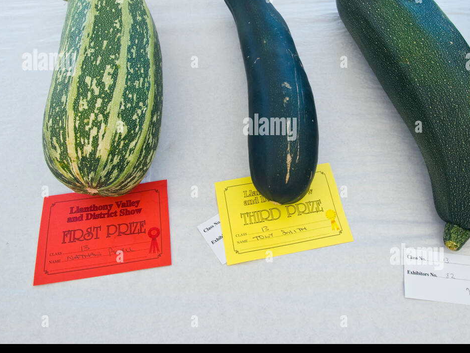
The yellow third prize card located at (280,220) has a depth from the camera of 495 mm.
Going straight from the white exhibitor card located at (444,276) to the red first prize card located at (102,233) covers 369 mm.
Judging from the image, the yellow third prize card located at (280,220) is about 137 mm long.
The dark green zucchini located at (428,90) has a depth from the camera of 491 mm.
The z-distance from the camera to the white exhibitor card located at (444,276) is 473 mm.
